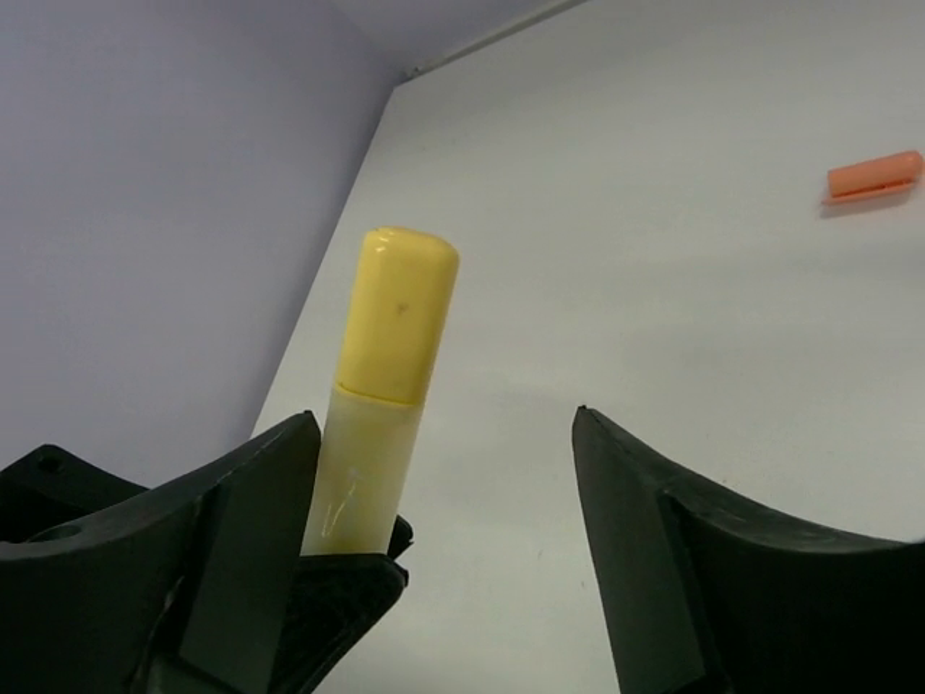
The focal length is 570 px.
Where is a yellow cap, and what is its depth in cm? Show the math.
Location: (406, 271)
Edge pixels: (380, 398), (414, 232)
Size in pixels = sqrt((414 - 380)**2 + (398 - 232)**2) = 169 px
Real size ~ 4.1 cm
Depth = focal length * real size / size in pixels = 570 * 4.1 / 169 = 13.8 cm
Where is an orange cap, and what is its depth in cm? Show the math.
Location: (891, 174)
Edge pixels: (869, 161), (877, 195)
Size in pixels = sqrt((877 - 869)**2 + (195 - 161)**2) = 35 px
Real size ~ 1.9 cm
Depth = focal length * real size / size in pixels = 570 * 1.9 / 35 = 30.9 cm
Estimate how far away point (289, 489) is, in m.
0.124
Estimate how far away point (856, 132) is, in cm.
32.4
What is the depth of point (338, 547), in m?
0.150
